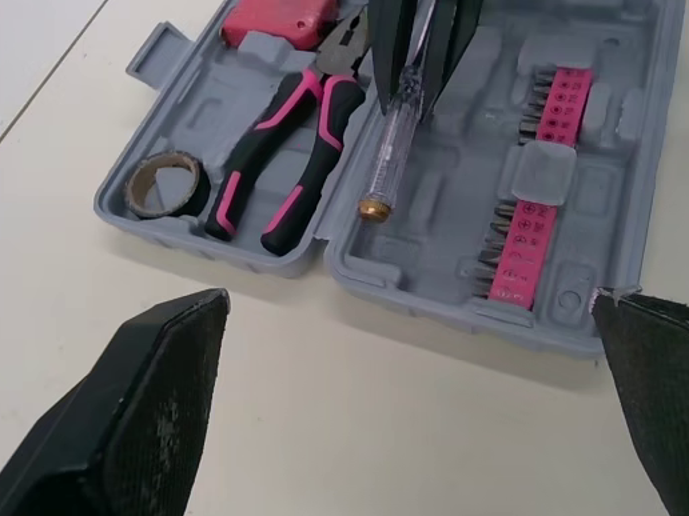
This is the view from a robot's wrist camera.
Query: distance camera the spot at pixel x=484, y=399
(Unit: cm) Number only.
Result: 19.3
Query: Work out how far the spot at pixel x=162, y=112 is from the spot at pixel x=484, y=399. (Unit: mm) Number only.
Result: 215
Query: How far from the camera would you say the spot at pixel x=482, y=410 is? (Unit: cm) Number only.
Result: 19.1
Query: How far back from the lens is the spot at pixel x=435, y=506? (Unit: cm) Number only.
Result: 18.1
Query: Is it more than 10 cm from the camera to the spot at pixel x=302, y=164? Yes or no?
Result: yes
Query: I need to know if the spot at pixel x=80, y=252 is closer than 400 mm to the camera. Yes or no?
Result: yes
